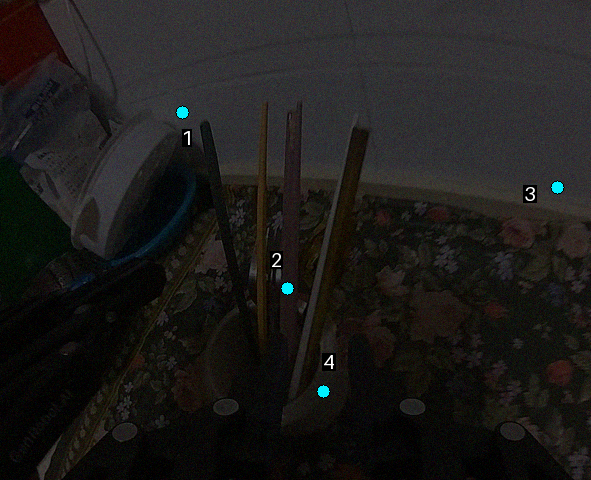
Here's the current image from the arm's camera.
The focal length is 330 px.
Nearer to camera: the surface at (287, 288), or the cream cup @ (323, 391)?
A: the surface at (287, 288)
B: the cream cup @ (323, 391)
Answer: B
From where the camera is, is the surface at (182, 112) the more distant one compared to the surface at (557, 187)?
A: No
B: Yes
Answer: B
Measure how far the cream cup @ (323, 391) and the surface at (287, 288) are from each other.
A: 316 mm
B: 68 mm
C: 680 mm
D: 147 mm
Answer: B
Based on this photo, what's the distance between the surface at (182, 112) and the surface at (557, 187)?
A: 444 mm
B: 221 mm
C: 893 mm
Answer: A
